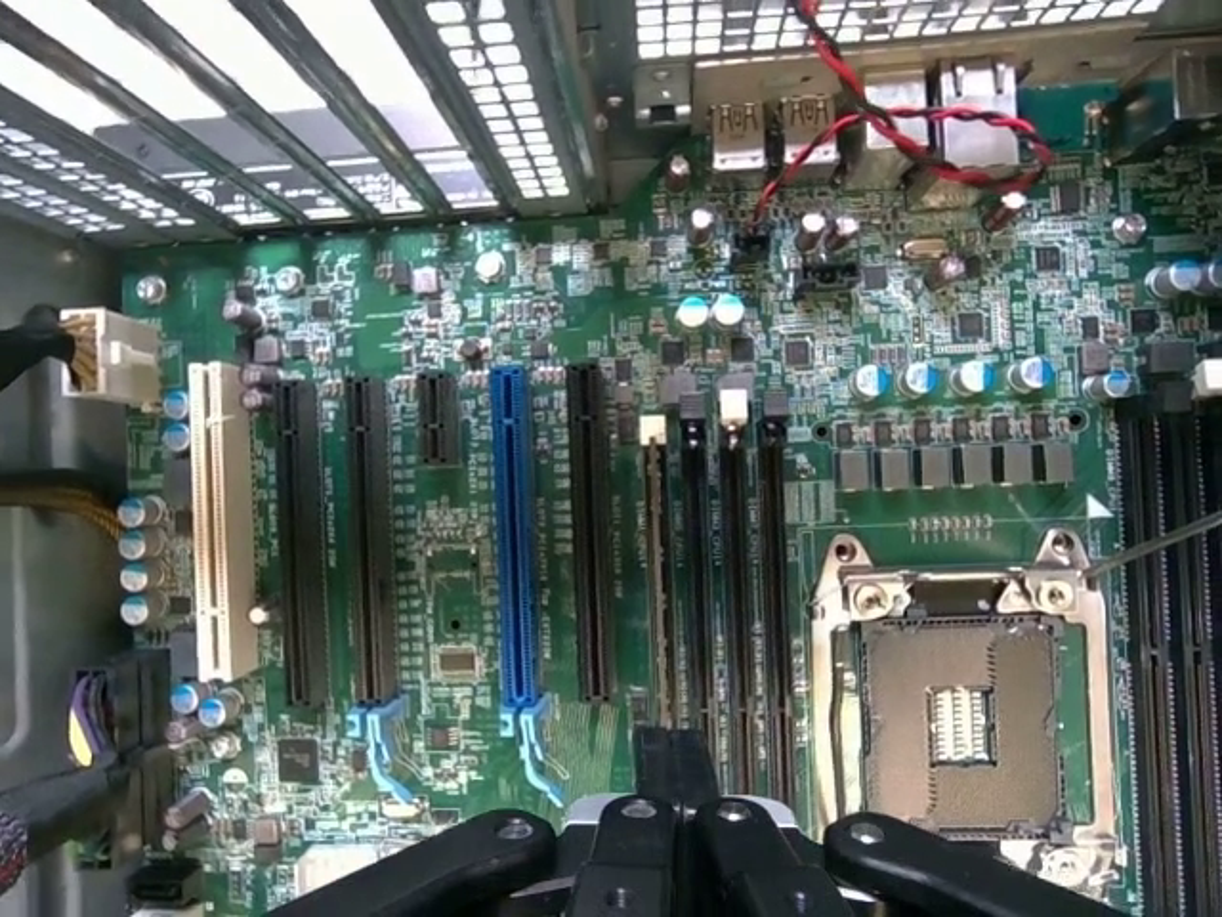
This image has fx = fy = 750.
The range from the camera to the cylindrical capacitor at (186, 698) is 21 centimeters.
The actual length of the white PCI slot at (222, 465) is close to 9 centimeters.
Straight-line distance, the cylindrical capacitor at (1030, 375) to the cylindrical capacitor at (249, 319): 21 centimeters.
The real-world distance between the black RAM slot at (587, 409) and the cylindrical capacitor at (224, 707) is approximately 13 centimeters.
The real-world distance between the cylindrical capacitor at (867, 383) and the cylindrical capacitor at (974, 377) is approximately 3 centimeters.
